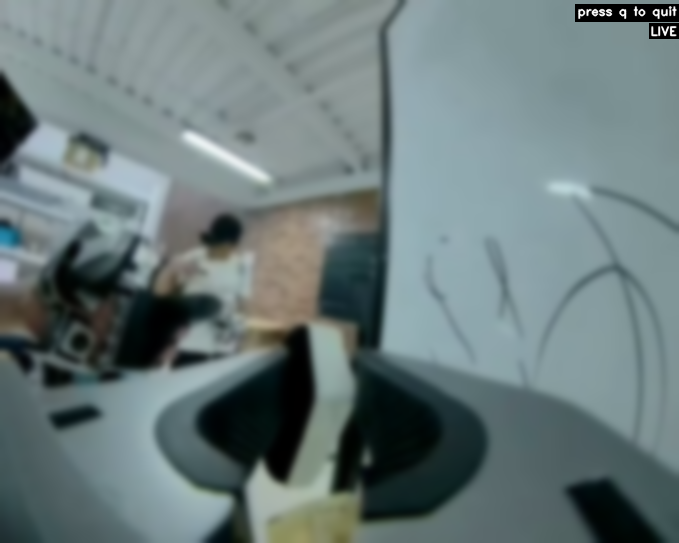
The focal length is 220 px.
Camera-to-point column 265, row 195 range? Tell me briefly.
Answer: Roughly 3.49 m.
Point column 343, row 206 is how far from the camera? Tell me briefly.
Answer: 2.74 m.
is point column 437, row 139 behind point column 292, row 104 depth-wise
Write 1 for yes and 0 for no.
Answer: 0
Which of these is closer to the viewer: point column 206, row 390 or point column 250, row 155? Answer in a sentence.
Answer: Point column 206, row 390 is the nearer one.
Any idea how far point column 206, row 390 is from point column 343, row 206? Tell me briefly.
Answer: Just about 2.81 m.
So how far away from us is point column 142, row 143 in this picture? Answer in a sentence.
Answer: It's about 1.89 m away.
